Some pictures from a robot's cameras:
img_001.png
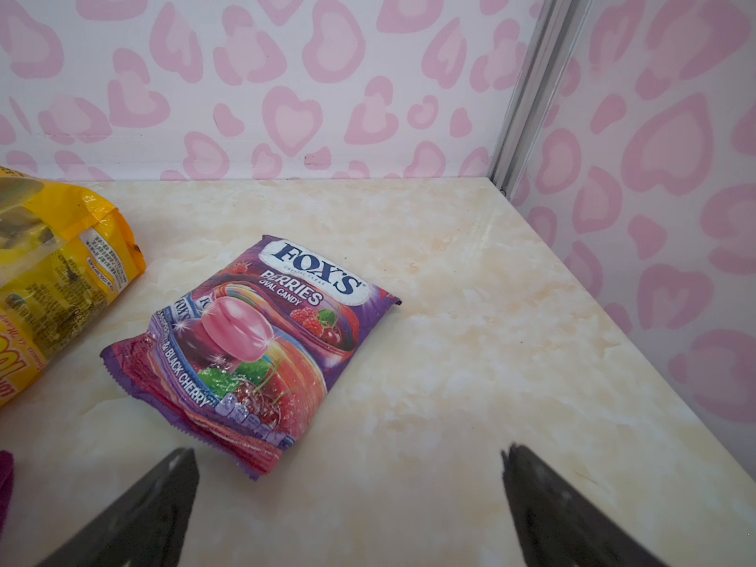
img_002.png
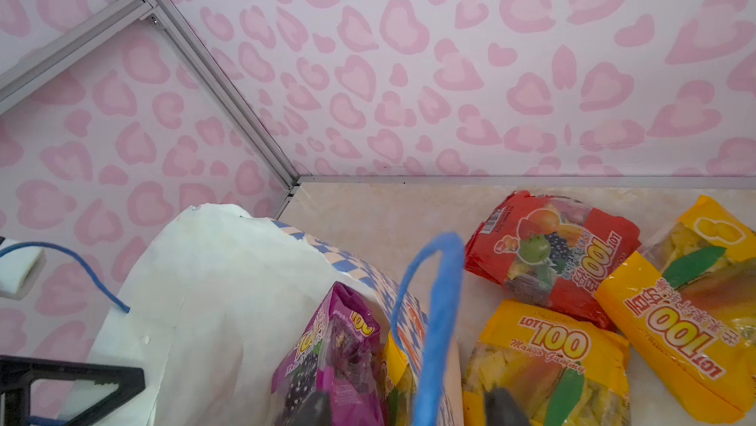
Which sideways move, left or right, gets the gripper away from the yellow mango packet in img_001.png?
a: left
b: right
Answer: b: right
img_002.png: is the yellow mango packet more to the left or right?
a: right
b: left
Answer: a: right
